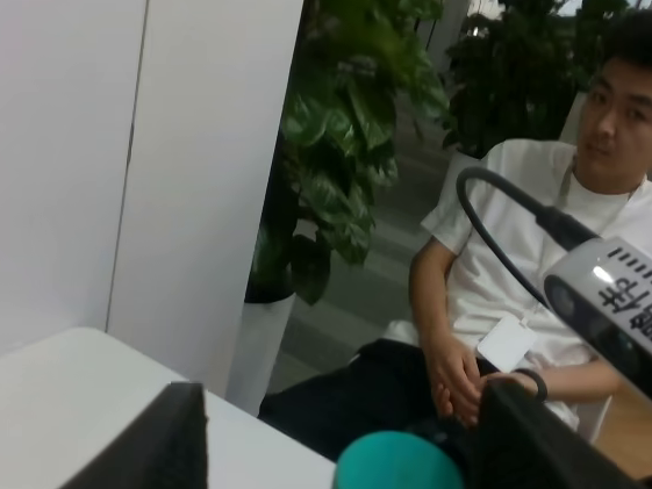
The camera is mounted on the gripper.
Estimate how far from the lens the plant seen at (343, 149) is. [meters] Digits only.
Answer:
1.28
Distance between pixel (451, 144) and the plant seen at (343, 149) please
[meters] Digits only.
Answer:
1.90
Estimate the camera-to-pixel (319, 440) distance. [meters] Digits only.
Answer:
0.98
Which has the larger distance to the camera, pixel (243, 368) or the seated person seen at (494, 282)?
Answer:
pixel (243, 368)
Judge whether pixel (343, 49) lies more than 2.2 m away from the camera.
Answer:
No.
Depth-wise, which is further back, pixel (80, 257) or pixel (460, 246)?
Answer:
pixel (460, 246)
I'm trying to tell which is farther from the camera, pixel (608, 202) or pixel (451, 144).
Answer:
pixel (451, 144)
